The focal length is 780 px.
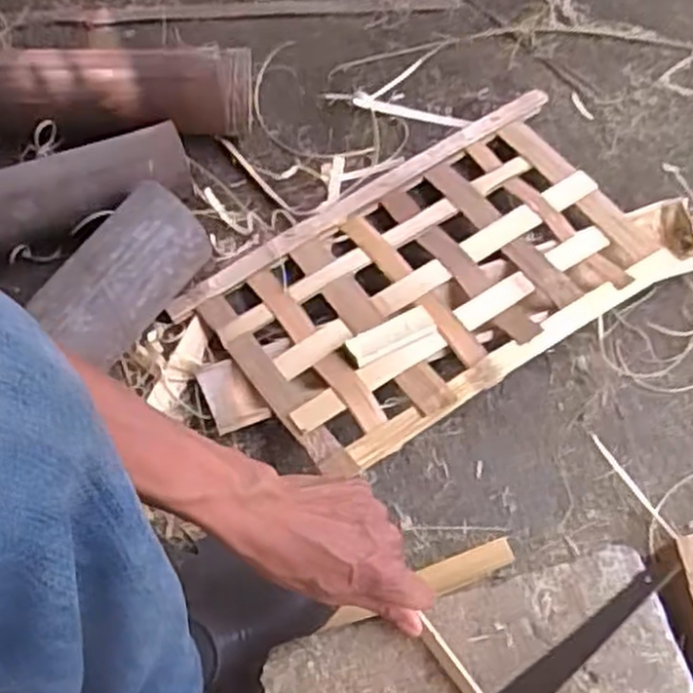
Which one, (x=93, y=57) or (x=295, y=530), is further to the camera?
(x=93, y=57)

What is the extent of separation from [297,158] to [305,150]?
0.01m

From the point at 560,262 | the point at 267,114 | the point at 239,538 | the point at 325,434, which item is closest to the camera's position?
the point at 239,538

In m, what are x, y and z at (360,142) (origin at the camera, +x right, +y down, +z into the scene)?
(0.010, -0.183, 0.770)

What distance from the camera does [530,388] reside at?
0.68 m

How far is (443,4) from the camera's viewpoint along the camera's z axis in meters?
0.85

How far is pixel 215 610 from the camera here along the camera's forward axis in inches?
20.46

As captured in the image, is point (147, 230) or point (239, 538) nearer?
point (239, 538)

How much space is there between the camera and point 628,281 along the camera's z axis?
67.4 centimetres

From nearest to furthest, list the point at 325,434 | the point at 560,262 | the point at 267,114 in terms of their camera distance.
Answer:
the point at 325,434
the point at 560,262
the point at 267,114

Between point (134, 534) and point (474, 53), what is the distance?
69.8 centimetres

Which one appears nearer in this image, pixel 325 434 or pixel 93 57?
pixel 325 434

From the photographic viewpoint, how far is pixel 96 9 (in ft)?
2.69

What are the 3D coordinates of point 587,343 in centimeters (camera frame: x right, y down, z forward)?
(20.7, 0.3, 69.7)

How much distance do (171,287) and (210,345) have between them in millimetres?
59

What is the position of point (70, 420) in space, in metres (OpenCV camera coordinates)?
(-0.069, 0.019, 0.191)

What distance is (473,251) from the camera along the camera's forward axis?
702mm

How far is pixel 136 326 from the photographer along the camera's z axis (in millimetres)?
636

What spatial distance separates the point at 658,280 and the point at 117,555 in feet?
1.85

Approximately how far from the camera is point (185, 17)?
0.83 metres

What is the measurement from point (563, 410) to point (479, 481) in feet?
0.32

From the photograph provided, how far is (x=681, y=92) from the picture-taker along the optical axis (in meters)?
0.81

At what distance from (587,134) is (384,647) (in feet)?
1.75
